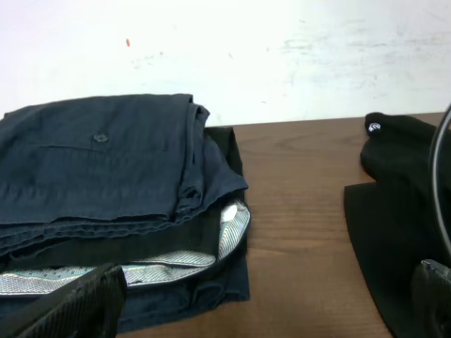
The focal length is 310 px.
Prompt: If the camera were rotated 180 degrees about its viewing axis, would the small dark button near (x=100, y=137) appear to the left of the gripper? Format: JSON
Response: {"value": "no"}

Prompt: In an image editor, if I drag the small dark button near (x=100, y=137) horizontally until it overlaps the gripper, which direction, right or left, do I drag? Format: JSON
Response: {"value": "right"}

